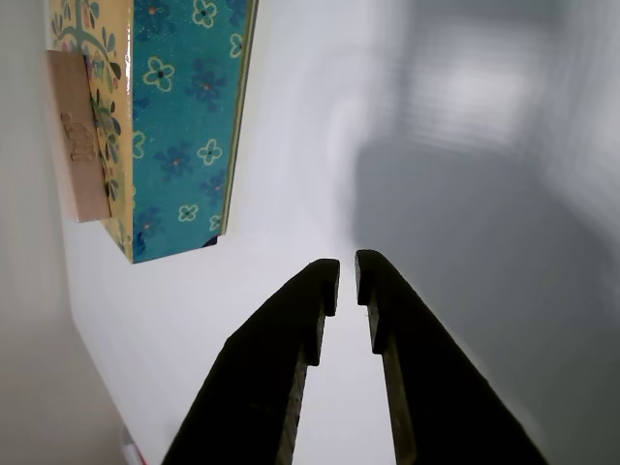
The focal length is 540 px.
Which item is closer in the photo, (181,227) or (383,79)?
(383,79)

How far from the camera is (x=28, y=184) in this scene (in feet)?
1.828

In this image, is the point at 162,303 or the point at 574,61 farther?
the point at 162,303

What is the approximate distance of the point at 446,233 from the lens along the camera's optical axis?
0.535 ft

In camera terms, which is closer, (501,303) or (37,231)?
(501,303)

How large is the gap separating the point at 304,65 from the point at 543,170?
0.103 meters

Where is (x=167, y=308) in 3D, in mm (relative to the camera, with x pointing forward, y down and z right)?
(332, 53, -120)

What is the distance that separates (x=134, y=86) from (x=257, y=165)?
7.1 cm

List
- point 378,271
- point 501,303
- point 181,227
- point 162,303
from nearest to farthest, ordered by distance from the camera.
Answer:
point 378,271, point 501,303, point 181,227, point 162,303

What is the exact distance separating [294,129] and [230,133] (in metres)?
0.041

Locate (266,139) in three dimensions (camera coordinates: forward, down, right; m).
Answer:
(0.219, -0.037, -0.034)

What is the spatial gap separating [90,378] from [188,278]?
1.777 ft

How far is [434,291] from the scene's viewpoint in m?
0.171

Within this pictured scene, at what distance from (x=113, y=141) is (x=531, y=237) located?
15.8cm

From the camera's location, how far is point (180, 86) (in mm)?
192

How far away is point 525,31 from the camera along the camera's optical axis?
126 mm

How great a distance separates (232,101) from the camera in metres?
0.221

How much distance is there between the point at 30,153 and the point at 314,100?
0.527 m

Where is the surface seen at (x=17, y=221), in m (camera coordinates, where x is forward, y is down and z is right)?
(0.556, -0.010, -0.425)

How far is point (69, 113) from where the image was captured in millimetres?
190

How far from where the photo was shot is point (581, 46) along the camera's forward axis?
0.377 ft

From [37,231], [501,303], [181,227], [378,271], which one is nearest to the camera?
[378,271]

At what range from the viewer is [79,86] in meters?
0.192
